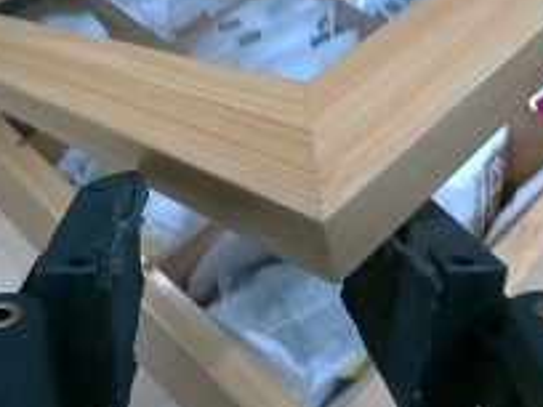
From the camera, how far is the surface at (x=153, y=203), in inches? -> Approximately 7.8 in.
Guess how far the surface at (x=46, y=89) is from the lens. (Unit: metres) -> Roughly 0.146 m.
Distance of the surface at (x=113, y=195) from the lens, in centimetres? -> The depth is 9.7 cm.
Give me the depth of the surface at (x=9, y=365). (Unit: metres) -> About 0.061 m.
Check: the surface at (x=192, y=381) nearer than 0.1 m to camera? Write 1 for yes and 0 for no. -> 0
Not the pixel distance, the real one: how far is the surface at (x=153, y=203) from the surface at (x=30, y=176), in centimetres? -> I'd say 4.2 cm.
